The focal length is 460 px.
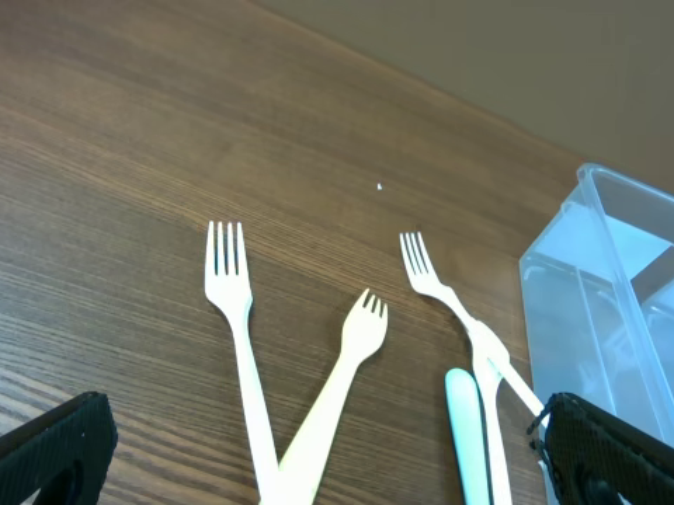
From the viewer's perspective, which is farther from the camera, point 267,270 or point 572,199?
point 572,199

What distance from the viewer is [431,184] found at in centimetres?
43.1

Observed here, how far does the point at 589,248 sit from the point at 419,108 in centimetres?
28.9

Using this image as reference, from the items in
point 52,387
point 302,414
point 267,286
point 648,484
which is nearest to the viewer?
point 648,484

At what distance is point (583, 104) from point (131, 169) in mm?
539

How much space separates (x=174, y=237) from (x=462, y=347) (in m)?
0.201

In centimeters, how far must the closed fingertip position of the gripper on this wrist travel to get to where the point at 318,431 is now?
14.3

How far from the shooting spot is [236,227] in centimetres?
30.1

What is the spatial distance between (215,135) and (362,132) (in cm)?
15.1

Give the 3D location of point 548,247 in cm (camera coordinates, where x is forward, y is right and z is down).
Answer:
(35.7, 16.5, -0.4)

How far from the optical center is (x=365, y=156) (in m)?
0.417

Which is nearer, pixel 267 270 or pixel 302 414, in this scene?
pixel 302 414

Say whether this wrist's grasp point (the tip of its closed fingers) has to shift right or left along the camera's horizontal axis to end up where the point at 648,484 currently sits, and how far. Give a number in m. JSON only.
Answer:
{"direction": "right", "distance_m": 0.047}

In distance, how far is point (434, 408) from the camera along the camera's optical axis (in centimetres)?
27.0

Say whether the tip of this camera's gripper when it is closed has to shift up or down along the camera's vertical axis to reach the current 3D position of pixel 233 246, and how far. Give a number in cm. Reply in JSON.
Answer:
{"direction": "up", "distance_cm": 3.8}

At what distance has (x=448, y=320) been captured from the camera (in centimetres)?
32.1

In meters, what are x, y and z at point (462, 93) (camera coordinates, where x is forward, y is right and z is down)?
(0.588, 0.161, -0.205)

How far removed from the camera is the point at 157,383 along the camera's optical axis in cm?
21.8

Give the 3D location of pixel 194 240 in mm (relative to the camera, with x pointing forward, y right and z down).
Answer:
(282, -89, -7)

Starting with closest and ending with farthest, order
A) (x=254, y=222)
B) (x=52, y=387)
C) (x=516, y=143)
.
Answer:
(x=52, y=387), (x=254, y=222), (x=516, y=143)

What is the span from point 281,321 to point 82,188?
0.481ft

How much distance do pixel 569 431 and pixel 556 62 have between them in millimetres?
569

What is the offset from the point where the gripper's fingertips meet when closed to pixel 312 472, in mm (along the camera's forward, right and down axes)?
(117, -10, 69)

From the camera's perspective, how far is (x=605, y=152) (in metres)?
0.613

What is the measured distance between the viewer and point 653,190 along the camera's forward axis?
1.128 ft

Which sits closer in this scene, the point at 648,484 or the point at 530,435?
the point at 648,484

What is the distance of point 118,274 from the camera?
0.812ft
